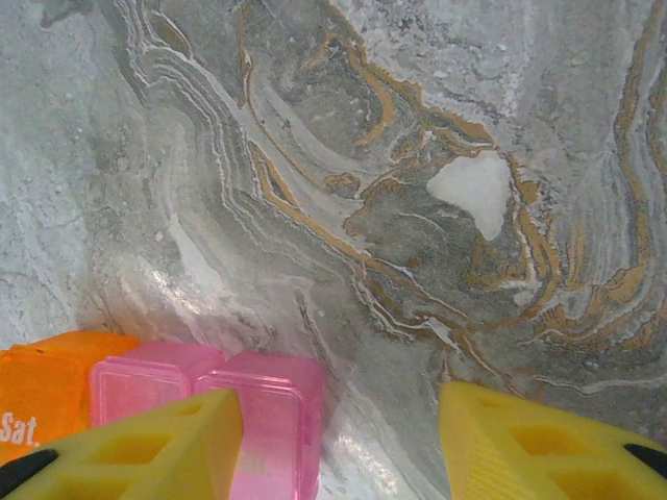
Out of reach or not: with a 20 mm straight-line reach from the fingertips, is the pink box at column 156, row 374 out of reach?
yes
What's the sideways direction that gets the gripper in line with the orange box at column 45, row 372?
left
